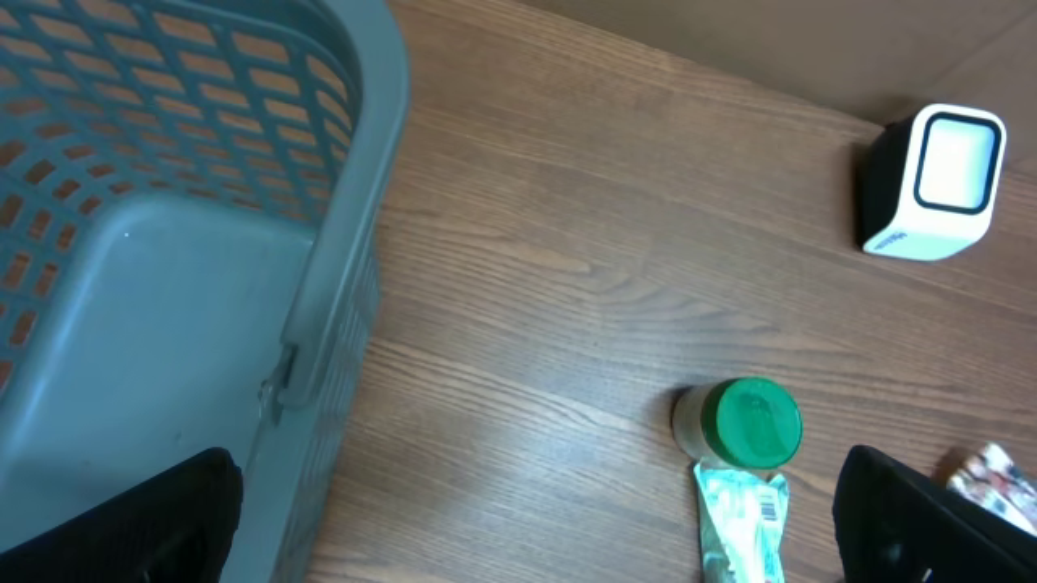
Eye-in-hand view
If the camera pans steadily, which direction, left or right, keeps the jar in view the longest?
A) right
B) left
=> A)
If a printed copy of the photo were rotated by 180 degrees once, where would the jar be, right or left?
A) left
B) right
=> A)
